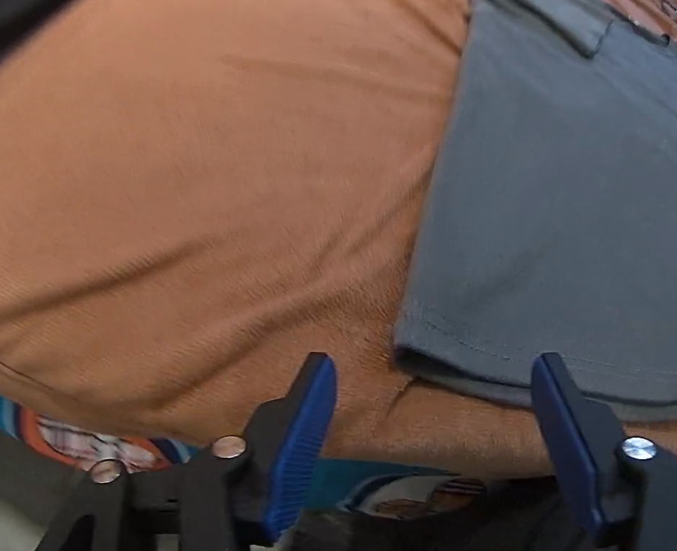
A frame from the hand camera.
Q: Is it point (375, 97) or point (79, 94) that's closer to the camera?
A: point (79, 94)
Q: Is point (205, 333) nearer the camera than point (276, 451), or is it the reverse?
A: point (276, 451)
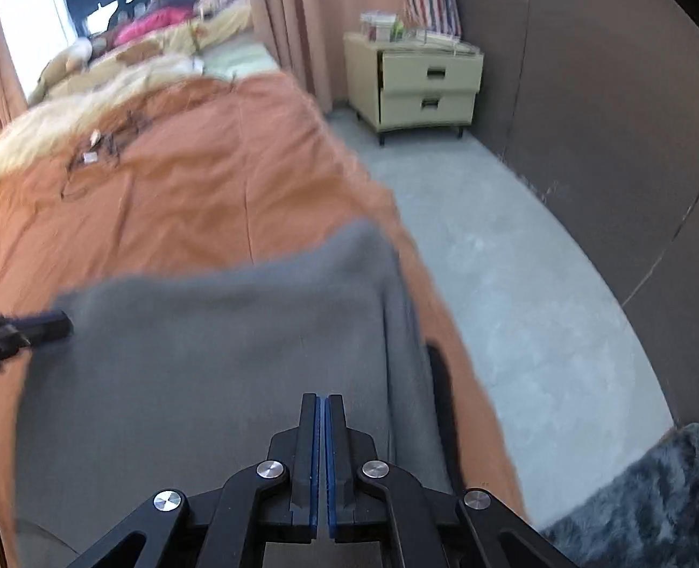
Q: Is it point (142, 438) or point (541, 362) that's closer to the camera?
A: point (142, 438)
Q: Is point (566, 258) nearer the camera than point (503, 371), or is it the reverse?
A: point (503, 371)
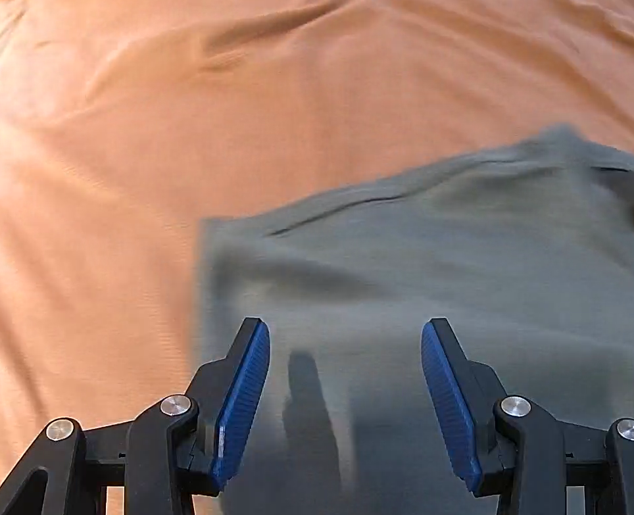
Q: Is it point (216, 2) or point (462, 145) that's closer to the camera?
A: point (462, 145)
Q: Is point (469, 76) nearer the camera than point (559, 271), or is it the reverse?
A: point (559, 271)
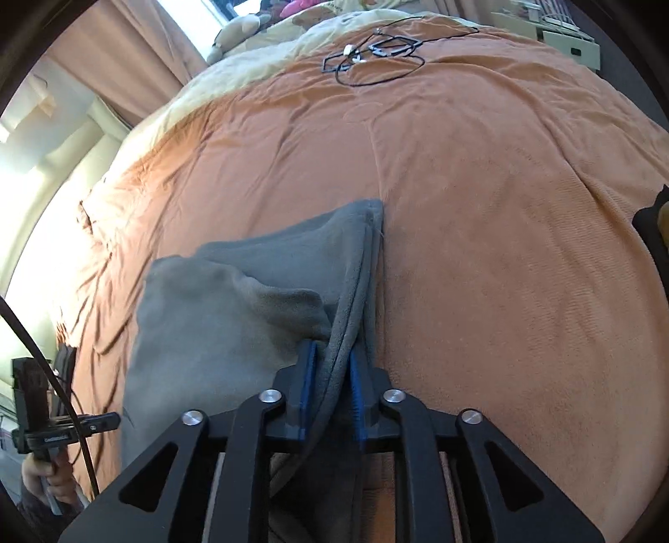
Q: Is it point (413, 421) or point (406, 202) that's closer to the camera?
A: point (413, 421)
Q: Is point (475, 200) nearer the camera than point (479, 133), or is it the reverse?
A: point (475, 200)
